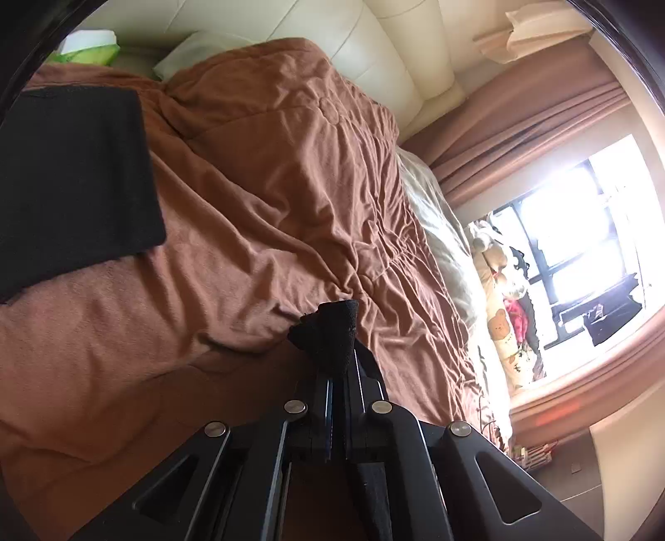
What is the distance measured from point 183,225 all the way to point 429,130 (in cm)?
144.7

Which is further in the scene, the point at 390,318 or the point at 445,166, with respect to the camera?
the point at 445,166

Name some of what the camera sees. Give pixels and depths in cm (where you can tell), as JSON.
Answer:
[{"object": "black pants", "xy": [331, 337]}, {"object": "folded black garment", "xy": [71, 183]}, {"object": "cream headboard", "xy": [374, 54]}, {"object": "brown blanket", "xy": [249, 200], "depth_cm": 28.1}]

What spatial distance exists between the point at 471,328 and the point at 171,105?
1.02 meters

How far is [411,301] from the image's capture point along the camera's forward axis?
567 millimetres

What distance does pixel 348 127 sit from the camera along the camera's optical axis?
0.38 metres

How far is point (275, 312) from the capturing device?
0.934 feet

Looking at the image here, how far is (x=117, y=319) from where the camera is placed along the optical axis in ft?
0.48

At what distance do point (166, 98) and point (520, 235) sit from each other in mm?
2434

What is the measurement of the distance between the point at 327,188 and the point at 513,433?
6.290 feet

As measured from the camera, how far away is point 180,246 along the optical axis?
0.707ft

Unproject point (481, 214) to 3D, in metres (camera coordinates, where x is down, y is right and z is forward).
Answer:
(-0.428, 0.850, 1.250)

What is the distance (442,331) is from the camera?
25.95 inches

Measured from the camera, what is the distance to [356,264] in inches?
16.51

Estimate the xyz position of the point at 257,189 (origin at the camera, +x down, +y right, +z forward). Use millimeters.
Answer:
(-122, -92, 287)

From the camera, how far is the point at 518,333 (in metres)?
1.37

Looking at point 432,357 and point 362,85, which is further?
point 362,85
